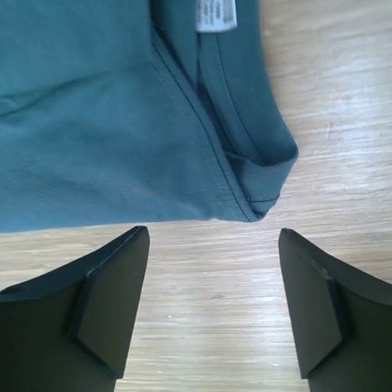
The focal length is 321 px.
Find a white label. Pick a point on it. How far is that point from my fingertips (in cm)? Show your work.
Where the fingertips would meet: at (211, 234), depth ≈ 14.9 cm
White label: at (216, 15), depth ≈ 14.7 cm
Forward = object depth - fingertip depth = 14.7 - 14.9 = -0.2 cm
Right of the fingertips ≈ 0.2 cm
Down from the fingertips ≈ -10.1 cm
Total distance = √(forward² + right² + down²) = √((-0.2)² + 0.2² + (-10.1)²) = 10.1 cm
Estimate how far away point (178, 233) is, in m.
0.221
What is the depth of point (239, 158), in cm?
17.7
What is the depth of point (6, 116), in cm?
18.5
